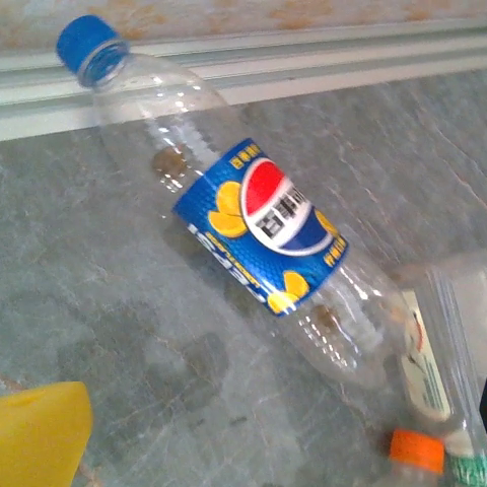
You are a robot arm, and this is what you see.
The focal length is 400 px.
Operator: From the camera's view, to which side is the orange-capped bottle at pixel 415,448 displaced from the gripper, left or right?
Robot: right
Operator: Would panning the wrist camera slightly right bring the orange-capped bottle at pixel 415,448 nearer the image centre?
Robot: yes
